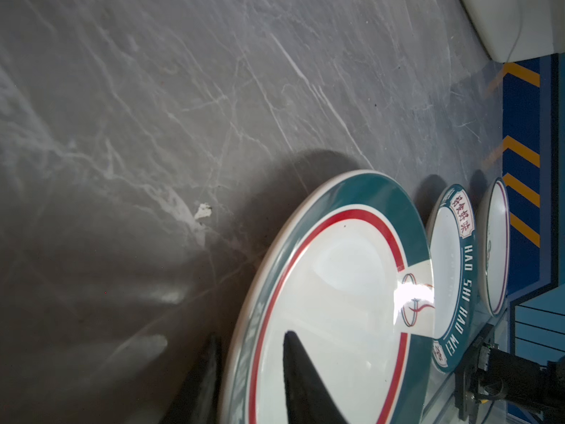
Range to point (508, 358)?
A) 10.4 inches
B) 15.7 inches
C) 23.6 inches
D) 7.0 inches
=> B
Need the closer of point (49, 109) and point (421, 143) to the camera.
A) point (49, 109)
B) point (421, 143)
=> A
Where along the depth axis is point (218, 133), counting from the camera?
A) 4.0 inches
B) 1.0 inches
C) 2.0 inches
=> A
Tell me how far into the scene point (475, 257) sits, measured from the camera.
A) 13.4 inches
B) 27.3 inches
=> A
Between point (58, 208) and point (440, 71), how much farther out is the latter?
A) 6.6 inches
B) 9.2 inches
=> B
